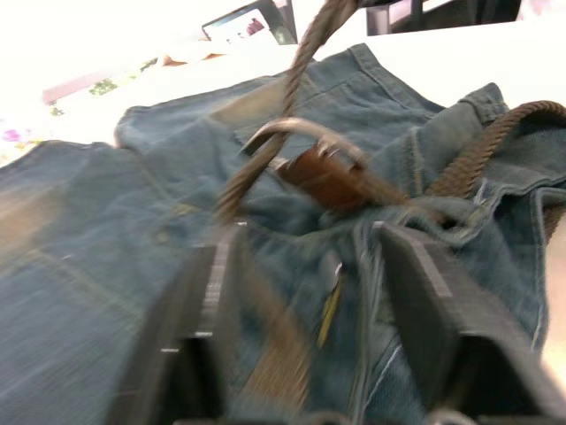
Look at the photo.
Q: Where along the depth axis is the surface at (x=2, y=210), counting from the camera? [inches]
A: 11.6 inches.
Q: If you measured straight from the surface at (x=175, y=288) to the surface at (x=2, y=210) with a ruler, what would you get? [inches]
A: 12.4 inches.
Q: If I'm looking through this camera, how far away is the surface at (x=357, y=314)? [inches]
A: 5.2 inches.
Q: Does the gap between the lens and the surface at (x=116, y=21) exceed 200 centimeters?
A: No.
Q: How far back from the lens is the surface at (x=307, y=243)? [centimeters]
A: 16.8 centimeters.
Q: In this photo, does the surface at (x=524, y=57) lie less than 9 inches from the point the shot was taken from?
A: No.
